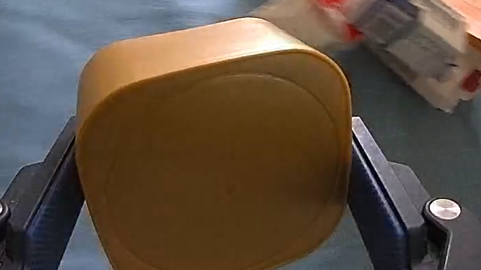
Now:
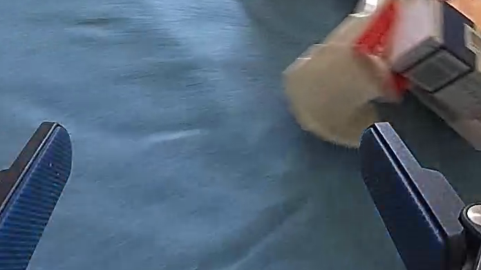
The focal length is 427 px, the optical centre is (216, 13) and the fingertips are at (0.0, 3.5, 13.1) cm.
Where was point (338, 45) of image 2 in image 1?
out of view
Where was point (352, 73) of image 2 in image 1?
[309, 21]
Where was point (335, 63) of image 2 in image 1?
[294, 12]
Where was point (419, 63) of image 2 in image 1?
[370, 16]
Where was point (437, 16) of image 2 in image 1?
out of view
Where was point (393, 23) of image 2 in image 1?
out of view
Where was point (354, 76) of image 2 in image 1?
[311, 24]
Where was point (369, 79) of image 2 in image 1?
[324, 27]
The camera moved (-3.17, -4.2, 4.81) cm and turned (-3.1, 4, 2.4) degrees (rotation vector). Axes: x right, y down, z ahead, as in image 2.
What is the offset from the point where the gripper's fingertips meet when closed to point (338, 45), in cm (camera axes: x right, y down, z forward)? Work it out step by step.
Same point in image 1: out of view, so can't triangulate
Depth ≈ 21.3 cm
Right of the camera ≈ 6.3 cm
Down from the camera ≈ 1.6 cm
Offset = (right, down, depth) - fingertips = (6.3, 1.6, 21.3) - (0.0, 3.5, 13.1) = (6.3, -1.9, 8.2) cm
Between the fingers? no
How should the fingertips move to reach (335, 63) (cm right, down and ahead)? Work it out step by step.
Same point in image 1: (294, 12)
Lens distortion: small
Without the rotation = (294, 12) rotated by (3.1, -4, -2.4) degrees = (263, -14)
Parallax in y = -14 - 63 = -77 px
Pixels from centre = -14 - 13 = -27 px
Depth = (focal length * move down - pixels from centre * move ahead) / parallax = (427 * (-4.2) - (-27) * 4.81) / (-77) = (-1793.4 - (-129.87)) / (-77) = -1663.53 / (-77) = 21.6 cm
Right of the camera ≈ 6.2 cm
Down from the camera ≈ 2.6 cm
Offset = (right, down, depth) - fingertips = (6.2, 2.6, 21.6) - (0.0, 3.5, 13.1) = (6.2, -0.9, 8.5) cm
Between the fingers? no
